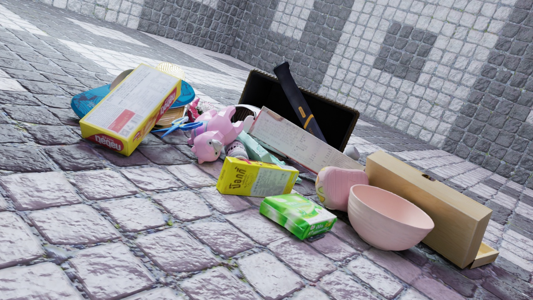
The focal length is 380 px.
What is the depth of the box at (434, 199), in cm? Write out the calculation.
Edges: (368, 181), (499, 252)
Actual span across the view ≈ 31.0 cm
Span in the image = √((499 - 368)² + (252 - 181)²) = 149 px
Distance from the camera = focal length × actual span / span in the image = 380 × 31.0 / 149 = 79.1 cm
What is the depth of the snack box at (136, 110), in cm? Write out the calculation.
Edges: (160, 71), (99, 144)
Actual span across the view ≈ 17.6 cm
Span in the image = √((160 - 99)² + (144 - 71)²) = 95 px
Distance from the camera = focal length × actual span / span in the image = 380 × 17.6 / 95 = 70.4 cm
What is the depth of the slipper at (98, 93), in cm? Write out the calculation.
Edges: (70, 103), (193, 90)
Actual span across the view ≈ 26.1 cm
Span in the image = √((193 - 70)² + (103 - 90)²) = 124 px
Distance from the camera = focal length × actual span / span in the image = 380 × 26.1 / 124 = 80.0 cm
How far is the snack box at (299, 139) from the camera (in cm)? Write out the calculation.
Edges: (260, 109), (363, 170)
Actual span across the view ≈ 27.7 cm
Span in the image = √((363 - 260)² + (170 - 109)²) = 120 px
Distance from the camera = focal length × actual span / span in the image = 380 × 27.7 / 120 = 87.7 cm
